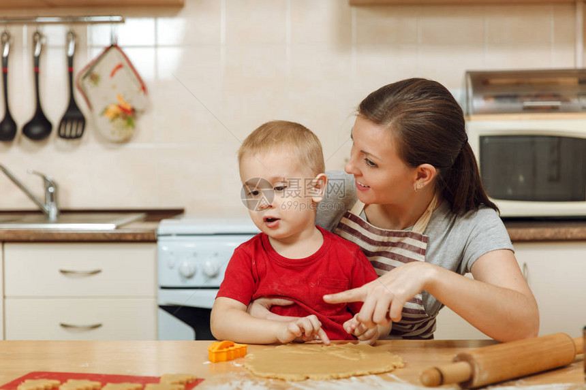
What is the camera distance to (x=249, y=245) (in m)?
0.97

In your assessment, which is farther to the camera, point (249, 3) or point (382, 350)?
point (249, 3)

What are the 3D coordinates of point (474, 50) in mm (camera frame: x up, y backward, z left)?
(573, -2191, -720)

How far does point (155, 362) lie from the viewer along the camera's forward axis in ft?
2.47

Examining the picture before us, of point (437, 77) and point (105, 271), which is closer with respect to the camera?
point (105, 271)

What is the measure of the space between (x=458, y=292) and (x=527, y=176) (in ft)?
3.69

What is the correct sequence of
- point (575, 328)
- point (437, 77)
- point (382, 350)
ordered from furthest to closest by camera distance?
1. point (437, 77)
2. point (575, 328)
3. point (382, 350)

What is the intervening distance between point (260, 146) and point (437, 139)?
304mm

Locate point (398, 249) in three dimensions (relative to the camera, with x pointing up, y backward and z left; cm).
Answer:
(-10, -104, -20)

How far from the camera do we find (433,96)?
932mm

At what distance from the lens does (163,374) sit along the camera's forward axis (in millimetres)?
706

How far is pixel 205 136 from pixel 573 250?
138cm

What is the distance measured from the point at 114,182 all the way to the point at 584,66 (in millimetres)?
1938

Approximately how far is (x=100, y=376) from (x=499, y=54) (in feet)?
6.54

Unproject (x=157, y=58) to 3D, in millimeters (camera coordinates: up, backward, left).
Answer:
(550, -2219, 543)

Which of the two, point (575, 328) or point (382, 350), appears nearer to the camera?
point (382, 350)

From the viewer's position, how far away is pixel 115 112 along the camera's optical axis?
218 centimetres

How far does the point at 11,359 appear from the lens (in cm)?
77

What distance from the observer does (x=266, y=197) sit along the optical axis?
88 cm

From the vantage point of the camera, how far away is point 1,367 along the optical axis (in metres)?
0.74

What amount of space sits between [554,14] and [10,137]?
7.29ft

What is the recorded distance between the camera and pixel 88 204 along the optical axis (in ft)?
7.34

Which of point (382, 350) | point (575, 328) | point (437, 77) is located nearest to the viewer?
point (382, 350)
